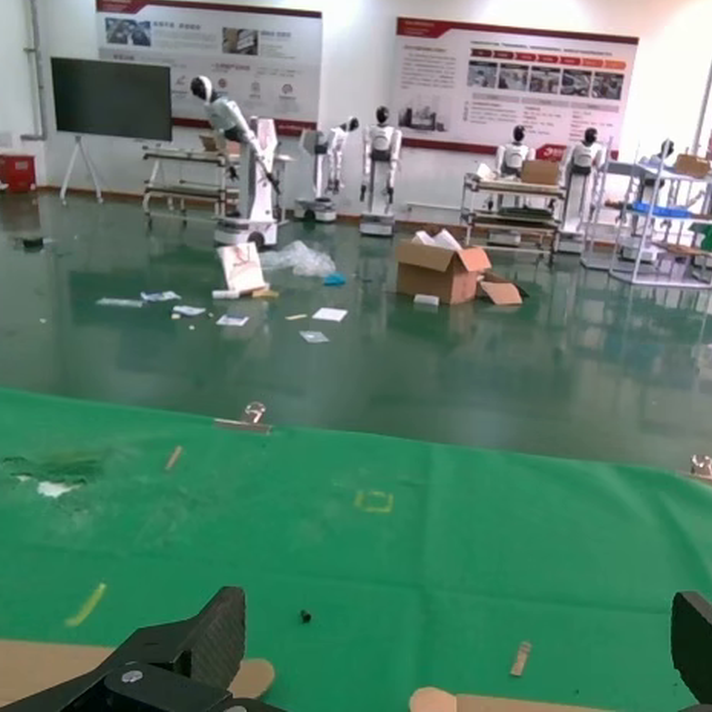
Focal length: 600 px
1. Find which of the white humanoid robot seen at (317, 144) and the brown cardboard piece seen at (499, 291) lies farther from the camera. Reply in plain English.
The white humanoid robot, it's more distant.
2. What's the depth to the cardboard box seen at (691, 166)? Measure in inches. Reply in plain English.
It's about 211.4 inches away.
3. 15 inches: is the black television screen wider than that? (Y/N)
Y
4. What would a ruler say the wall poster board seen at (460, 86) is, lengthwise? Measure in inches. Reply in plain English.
I make the wall poster board seen at (460, 86) about 95.2 inches.
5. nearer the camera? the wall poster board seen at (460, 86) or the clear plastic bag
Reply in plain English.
I'd say the clear plastic bag.
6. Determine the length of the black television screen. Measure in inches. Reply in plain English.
Best guess, 53.6 inches.
